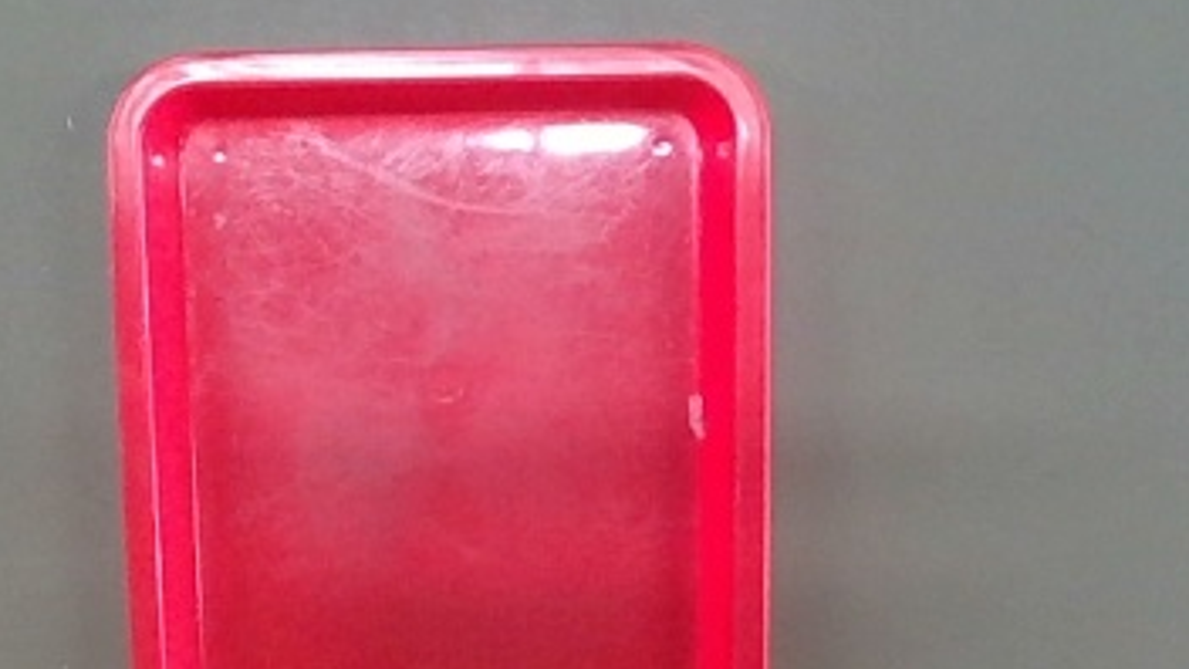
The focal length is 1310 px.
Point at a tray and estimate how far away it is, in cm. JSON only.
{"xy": [440, 299], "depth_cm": 55.8}
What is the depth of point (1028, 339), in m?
0.556
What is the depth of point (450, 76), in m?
0.527
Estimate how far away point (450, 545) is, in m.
0.569
